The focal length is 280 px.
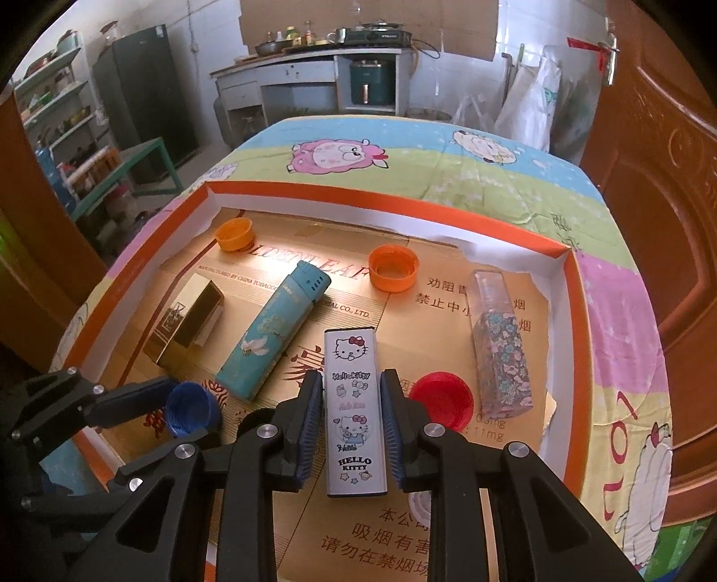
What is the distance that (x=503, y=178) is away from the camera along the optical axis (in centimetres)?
24.7

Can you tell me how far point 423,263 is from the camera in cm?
17.3

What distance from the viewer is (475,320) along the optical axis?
13.7 centimetres

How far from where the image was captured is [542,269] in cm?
15.3

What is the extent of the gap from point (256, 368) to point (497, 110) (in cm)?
193.1

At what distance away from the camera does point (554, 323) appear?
0.136 metres

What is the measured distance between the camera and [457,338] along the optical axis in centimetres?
14.1

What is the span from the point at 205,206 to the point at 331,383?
0.666 feet

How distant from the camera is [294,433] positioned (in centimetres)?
7.8

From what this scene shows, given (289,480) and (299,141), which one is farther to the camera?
(299,141)

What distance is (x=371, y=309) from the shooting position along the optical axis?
0.154m

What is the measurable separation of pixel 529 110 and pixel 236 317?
128.9 centimetres

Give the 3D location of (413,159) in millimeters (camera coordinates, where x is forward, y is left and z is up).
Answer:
(269, -66, 162)

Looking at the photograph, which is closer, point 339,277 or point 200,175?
point 339,277

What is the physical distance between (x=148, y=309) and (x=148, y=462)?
0.130 m

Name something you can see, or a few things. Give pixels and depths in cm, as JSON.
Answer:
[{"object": "Hello Kitty case", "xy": [353, 412], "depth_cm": 11.1}]

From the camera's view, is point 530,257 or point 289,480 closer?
point 289,480

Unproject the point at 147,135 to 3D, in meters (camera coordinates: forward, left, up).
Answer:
(1.494, 1.732, 1.439)
